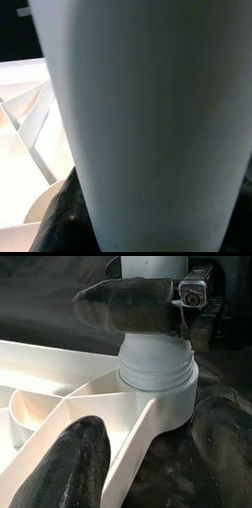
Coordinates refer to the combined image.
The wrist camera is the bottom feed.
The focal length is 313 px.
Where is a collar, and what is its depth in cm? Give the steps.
Location: (156, 364)
Endpoints: (119, 362), (194, 364)
Size in the image = sqrt((194 - 119)^2 + (364 - 362)^2) = 75 px
Actual size: about 4.8 cm
Distance = focal length * actual size / size in the image = 313 * 4.8 / 75 = 20.0 cm
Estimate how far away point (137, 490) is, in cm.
17.8
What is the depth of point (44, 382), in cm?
24.0
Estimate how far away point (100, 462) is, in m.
0.082
